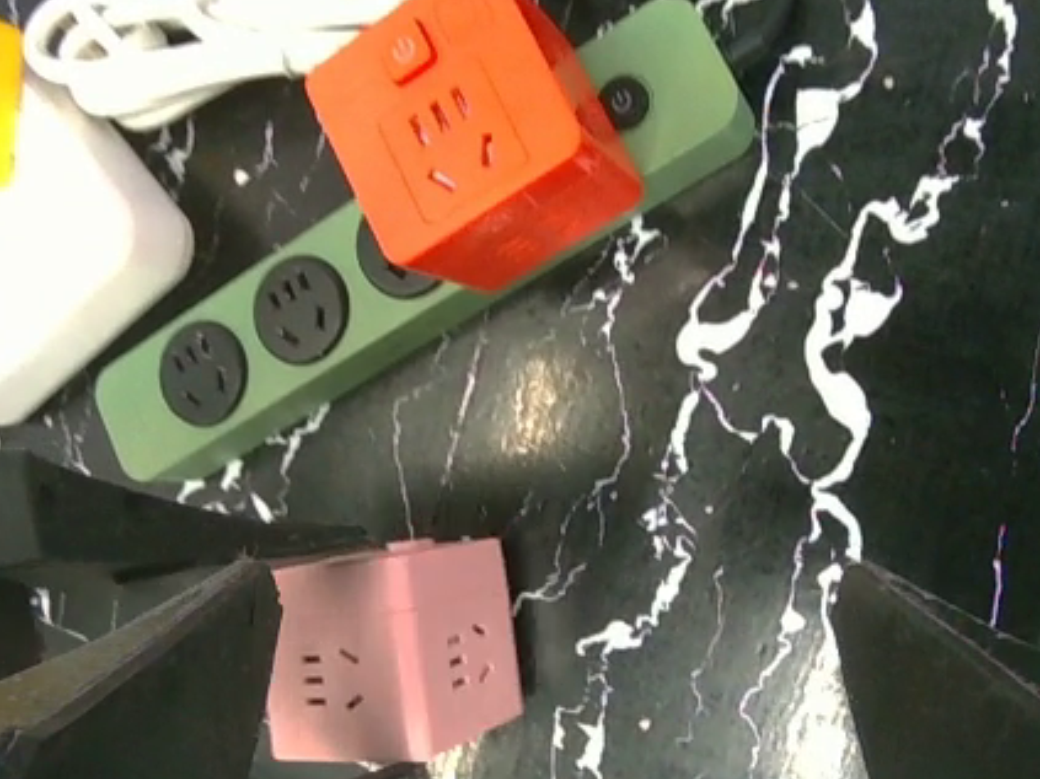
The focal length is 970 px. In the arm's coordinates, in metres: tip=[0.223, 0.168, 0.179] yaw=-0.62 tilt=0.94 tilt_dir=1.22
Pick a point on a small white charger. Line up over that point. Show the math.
Small white charger: pixel (50, 261)
Where the gripper would land: (740, 529)
Offset right in the picture: about -0.236 m
Offset up in the picture: about 0.096 m
Picture right, in the arm's axes = (cos(yaw), sin(yaw)) = (cos(-0.62), sin(-0.62)) = (0.814, -0.581)
Picture up, in the arm's axes = (-sin(yaw), cos(yaw)) = (0.581, 0.814)
Move = offset right * picture right + offset up * picture up = -0.236 * (0.814, -0.581) + 0.096 * (0.581, 0.814) = (-0.136, 0.215) m
Target = tip + move = (0.223, 0.168) + (-0.136, 0.215) = (0.087, 0.383) m
Length of the move = sqrt((-0.136)^2 + 0.215^2) = 0.254 m
Already lined up (within 0.02 m)? 0.254 >= 0.02, so no
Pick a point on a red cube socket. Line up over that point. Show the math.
Red cube socket: pixel (483, 153)
Where the gripper would land: (740, 529)
Offset right in the picture: about -0.044 m
Offset up in the picture: about 0.095 m
Picture right, in the arm's axes = (cos(yaw), sin(yaw)) = (cos(-0.62), sin(-0.62)) = (0.814, -0.581)
Picture up, in the arm's axes = (-sin(yaw), cos(yaw)) = (0.581, 0.814)
Move = offset right * picture right + offset up * picture up = -0.044 * (0.814, -0.581) + 0.095 * (0.581, 0.814) = (0.019, 0.103) m
Target = tip + move = (0.223, 0.168) + (0.019, 0.103) = (0.242, 0.271) m
Length of the move = sqrt(0.019^2 + 0.103^2) = 0.105 m
Already lined up (within 0.02 m)? 0.105 >= 0.02, so no
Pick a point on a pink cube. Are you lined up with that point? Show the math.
Pink cube: pixel (394, 669)
Where the gripper would land: (740, 529)
Offset right in the picture: about -0.088 m
Offset up in the picture: about -0.038 m
Picture right, in the arm's axes = (cos(yaw), sin(yaw)) = (cos(-0.62), sin(-0.62)) = (0.814, -0.581)
Picture up, in the arm's axes = (-sin(yaw), cos(yaw)) = (0.581, 0.814)
Move = offset right * picture right + offset up * picture up = -0.088 * (0.814, -0.581) + (-0.038) * (0.581, 0.814) = (-0.094, 0.020) m
Target = tip + move = (0.223, 0.168) + (-0.094, 0.020) = (0.129, 0.188) m
Length of the move = sqrt((-0.094)^2 + 0.020^2) = 0.096 m
Lined up (within 0.02 m)? 0.096 >= 0.02, so no
